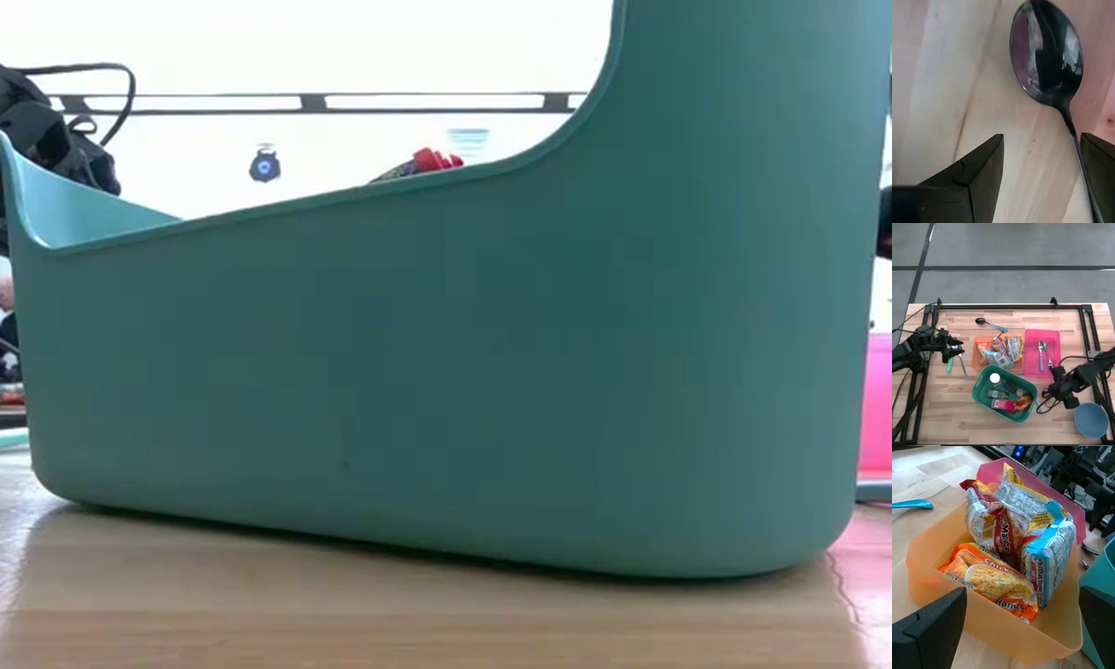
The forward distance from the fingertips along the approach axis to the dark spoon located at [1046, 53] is 1.3 in.
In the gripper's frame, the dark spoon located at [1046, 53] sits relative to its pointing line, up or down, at 1.8 in up.
